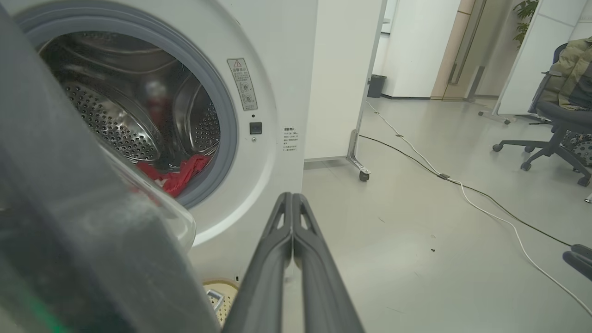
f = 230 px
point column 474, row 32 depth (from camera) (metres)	3.16
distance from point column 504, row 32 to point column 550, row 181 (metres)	3.34
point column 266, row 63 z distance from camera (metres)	0.33
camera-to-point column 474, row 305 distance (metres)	0.64
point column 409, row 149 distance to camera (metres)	1.68
